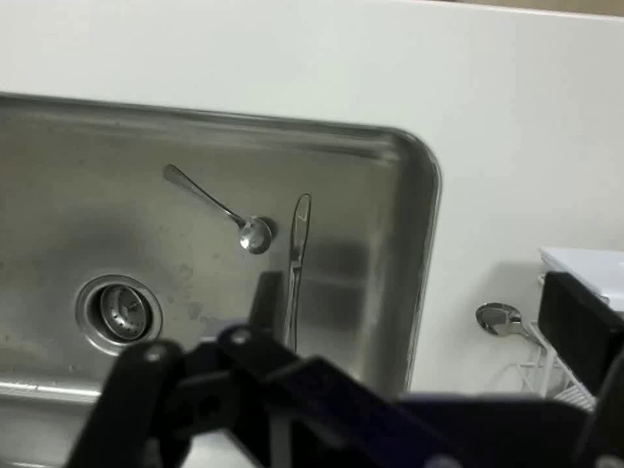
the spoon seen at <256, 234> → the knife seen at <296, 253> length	54 mm
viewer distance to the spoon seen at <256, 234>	589 mm
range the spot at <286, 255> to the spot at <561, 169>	320 mm
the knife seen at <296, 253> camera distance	593 mm
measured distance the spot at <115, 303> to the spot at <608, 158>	585 mm
